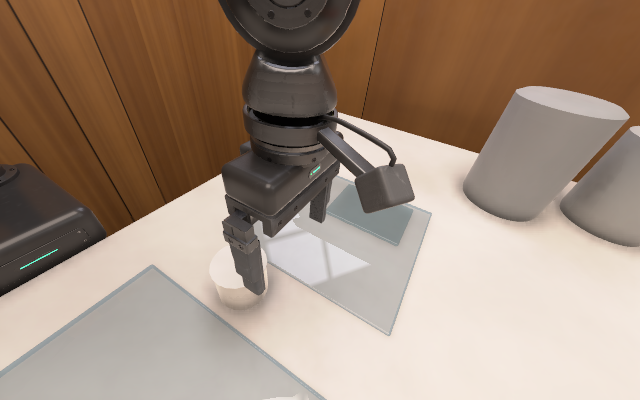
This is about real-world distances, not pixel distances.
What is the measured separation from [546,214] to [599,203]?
92 mm

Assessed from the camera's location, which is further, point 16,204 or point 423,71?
point 423,71

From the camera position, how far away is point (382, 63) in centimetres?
108.5

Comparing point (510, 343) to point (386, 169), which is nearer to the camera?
point (386, 169)

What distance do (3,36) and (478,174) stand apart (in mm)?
1194

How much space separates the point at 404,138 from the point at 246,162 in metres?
0.827

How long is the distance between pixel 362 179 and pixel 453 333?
35.3 cm

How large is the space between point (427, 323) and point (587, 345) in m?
0.243

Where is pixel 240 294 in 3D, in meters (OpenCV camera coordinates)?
(-0.110, 0.131, 0.333)

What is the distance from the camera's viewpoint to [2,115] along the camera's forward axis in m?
0.619

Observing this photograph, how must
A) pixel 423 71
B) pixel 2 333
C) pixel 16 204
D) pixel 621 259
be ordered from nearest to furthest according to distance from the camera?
pixel 2 333 < pixel 16 204 < pixel 621 259 < pixel 423 71

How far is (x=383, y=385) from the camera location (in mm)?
305

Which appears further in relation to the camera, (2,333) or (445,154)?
(445,154)

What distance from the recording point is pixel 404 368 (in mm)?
321

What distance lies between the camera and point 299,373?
307mm

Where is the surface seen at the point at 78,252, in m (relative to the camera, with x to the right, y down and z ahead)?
(-0.428, 0.093, 0.426)

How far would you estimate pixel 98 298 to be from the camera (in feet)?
1.169

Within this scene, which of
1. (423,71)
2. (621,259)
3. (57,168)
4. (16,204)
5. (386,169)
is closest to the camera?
(386,169)

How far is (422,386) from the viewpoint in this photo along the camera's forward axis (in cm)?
30.8

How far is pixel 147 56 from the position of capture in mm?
838

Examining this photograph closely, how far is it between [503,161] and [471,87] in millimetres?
607

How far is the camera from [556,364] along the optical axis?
13.43 inches

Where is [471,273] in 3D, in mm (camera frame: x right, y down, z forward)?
(283, 137, 449)
